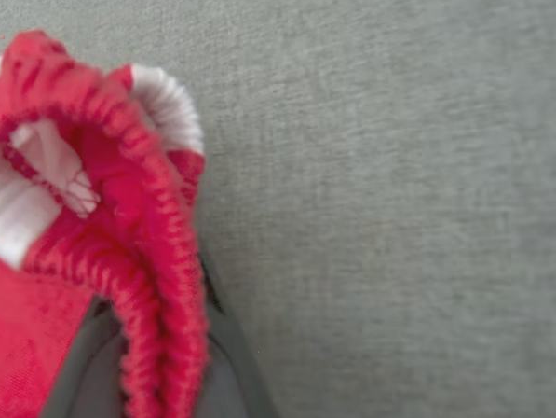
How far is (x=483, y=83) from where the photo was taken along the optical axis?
104 millimetres

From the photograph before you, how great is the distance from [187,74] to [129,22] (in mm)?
39

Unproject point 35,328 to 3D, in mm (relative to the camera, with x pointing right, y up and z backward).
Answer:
(-62, -32, -110)

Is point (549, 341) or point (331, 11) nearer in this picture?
point (549, 341)

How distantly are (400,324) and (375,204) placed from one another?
0.93 inches

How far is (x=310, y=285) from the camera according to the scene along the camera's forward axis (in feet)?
0.34

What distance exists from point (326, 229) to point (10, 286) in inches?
3.39

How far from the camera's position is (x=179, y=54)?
13.4 centimetres

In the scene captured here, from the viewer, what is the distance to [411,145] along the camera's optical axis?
4.13 inches

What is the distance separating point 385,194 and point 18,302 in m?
0.10

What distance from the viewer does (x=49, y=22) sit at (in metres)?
0.17

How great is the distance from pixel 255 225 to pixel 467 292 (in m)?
0.04

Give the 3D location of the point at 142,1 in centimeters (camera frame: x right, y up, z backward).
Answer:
(-4.6, 7.2, -14.9)

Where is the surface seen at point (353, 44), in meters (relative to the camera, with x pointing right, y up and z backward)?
(0.018, 0.040, -0.116)

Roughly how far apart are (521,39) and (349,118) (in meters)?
0.04

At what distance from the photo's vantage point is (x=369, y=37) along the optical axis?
4.53 inches

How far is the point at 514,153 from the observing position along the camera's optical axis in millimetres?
99

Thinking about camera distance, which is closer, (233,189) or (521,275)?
(521,275)

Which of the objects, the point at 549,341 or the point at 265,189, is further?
the point at 265,189

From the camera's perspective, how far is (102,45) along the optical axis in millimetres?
150

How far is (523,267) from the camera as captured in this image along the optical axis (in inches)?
3.71
